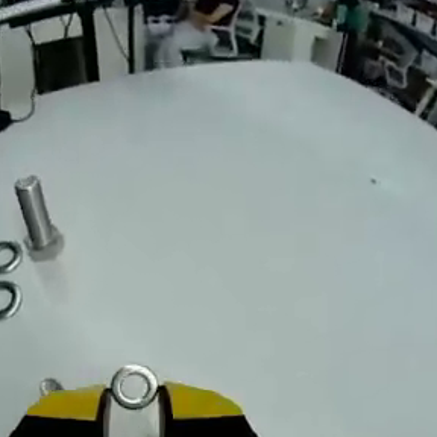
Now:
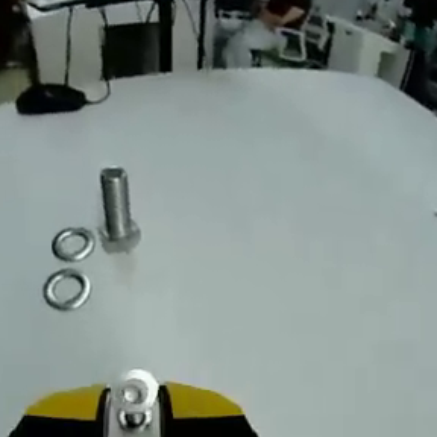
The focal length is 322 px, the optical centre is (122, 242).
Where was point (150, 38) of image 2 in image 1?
[77, 51]
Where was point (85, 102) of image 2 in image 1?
[11, 121]
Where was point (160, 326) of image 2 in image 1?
[90, 325]
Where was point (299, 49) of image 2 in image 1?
[230, 45]
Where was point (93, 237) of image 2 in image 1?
[20, 248]
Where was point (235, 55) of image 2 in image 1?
[167, 58]
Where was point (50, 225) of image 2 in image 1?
out of view
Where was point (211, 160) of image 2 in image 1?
[133, 160]
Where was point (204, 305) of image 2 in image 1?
[132, 299]
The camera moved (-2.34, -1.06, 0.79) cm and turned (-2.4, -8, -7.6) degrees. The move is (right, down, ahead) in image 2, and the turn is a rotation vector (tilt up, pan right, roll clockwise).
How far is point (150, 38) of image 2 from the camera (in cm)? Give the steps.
Match in image 1: (77, 51)
Lens distortion: too large to triangulate
Depth by eye ~ 183.0 cm
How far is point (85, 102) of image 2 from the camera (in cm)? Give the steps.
Match in image 1: (11, 121)
Lens distortion: too large to triangulate
Depth by eye ~ 45.6 cm
